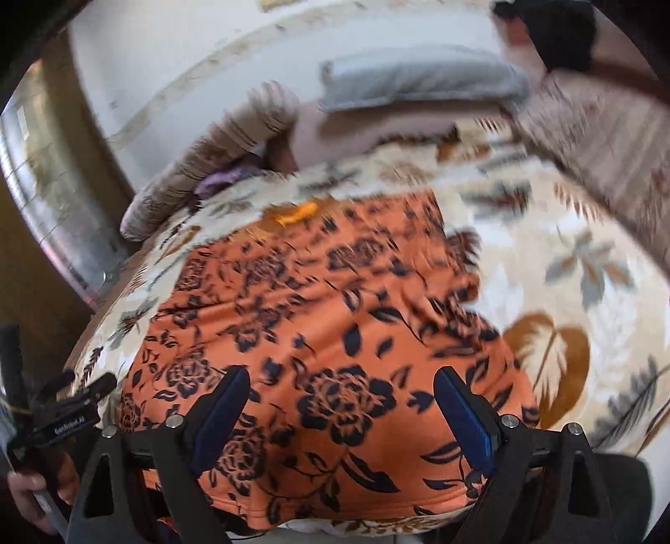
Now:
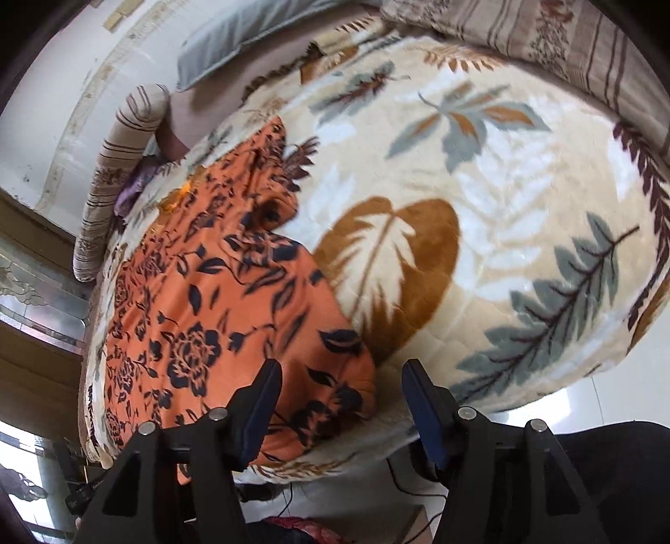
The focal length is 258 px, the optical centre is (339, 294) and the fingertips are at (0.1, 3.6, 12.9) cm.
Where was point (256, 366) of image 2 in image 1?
[447, 428]
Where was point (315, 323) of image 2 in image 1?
[519, 399]
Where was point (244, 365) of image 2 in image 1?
[431, 426]
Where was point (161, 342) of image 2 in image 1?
[285, 367]
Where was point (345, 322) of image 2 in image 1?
[534, 401]
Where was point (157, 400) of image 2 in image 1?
[251, 428]
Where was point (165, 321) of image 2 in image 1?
[303, 348]
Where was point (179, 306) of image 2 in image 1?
[325, 338]
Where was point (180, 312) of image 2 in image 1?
[324, 345]
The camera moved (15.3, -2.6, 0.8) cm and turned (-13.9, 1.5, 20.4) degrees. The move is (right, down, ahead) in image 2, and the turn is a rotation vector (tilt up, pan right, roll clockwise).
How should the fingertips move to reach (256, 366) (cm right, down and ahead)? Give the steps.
In image 1: (447, 428)
Lens distortion: too large to triangulate
Estimated depth ~ 16.9 cm
Right of the camera ~ -5.9 cm
Down from the camera ~ 5.0 cm
From the fingertips = (right, down, depth) - fingertips = (-5.9, 5.0, 16.9) - (0.1, 3.6, 12.9) = (-6.0, 1.4, 4.0) cm
If I closed now, would that point be between the fingertips? no
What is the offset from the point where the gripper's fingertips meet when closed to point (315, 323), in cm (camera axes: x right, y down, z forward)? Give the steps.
In image 1: (519, 399)
Lens distortion: too large to triangulate
Estimated depth ~ 14.8 cm
Right of the camera = (x - centre x) * depth / focal length = (315 - 339) * 14.8 / 258 = -1.4 cm
Down from the camera = (y - centre y) * depth / focal length = (323 - 294) * 14.8 / 258 = 1.7 cm
From the fingertips = (right, down, depth) - fingertips = (-1.4, 1.7, 14.8) - (0.1, 3.6, 12.9) = (-1.5, -1.9, 1.9) cm
If I closed now, would that point be between the fingertips? no
